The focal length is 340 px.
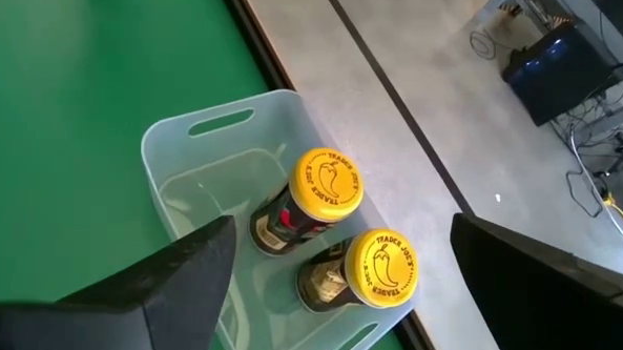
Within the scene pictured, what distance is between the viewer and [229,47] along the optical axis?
38.1cm

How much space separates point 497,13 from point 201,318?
11.411ft

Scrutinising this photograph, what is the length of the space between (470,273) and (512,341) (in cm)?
2.0

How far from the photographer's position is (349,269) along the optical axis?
21.5cm

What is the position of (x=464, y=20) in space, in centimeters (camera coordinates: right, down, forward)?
(116.1, -117.0, 256.2)

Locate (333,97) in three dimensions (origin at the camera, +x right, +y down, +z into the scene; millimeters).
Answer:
(105, -374, 1633)

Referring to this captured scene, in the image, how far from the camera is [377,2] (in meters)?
2.15

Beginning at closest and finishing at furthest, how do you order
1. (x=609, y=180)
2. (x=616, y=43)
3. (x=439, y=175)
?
1. (x=439, y=175)
2. (x=616, y=43)
3. (x=609, y=180)

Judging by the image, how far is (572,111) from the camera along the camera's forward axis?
249.7cm

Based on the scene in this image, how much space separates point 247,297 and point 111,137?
0.18m

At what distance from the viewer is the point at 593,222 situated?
2.22 metres

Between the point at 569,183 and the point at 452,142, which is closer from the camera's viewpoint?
the point at 452,142

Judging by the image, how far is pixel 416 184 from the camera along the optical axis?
1.64 m

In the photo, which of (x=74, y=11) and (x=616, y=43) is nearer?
(x=74, y=11)

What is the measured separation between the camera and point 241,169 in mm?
324

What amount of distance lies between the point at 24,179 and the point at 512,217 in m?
2.11

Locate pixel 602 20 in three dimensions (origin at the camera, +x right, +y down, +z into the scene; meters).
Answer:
(1.835, -0.973, 2.140)

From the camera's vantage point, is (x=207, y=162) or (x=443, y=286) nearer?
(x=207, y=162)

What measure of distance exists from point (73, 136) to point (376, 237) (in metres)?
0.26

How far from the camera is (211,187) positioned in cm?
30.5

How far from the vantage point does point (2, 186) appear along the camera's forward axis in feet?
0.80

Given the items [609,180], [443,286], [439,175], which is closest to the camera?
[443,286]

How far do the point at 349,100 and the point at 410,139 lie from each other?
379 mm
